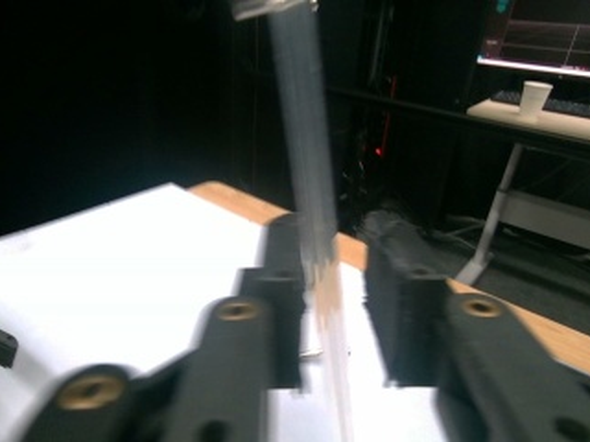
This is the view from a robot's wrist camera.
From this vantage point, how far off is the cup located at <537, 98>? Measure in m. The cup located at <537, 98> sits about 1.10 m away.
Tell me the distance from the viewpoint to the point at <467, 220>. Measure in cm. 205 cm, roughly.
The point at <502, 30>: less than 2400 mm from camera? Yes.
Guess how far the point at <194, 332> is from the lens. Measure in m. Around 0.42 m.
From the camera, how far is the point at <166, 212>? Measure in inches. It's roughly 25 in from the lens.
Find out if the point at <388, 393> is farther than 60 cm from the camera No.
